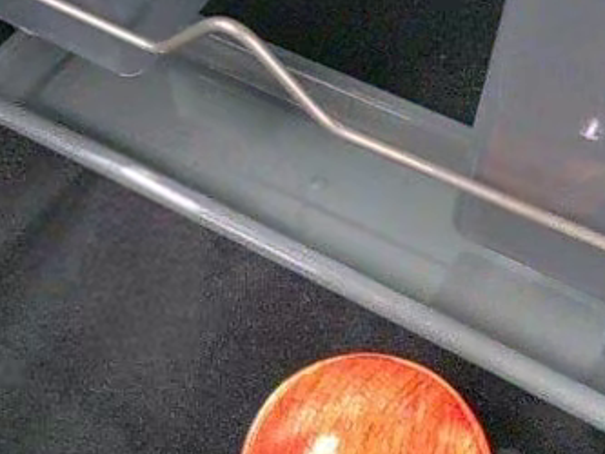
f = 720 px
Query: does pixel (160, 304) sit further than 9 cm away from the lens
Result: yes
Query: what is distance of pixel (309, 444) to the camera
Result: 17.2 cm
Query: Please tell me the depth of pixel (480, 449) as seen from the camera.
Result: 16.7 cm
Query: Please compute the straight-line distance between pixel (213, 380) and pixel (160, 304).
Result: 2.8 cm
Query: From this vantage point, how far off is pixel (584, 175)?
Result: 13.3 cm
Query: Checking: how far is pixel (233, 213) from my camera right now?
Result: 20.9 cm
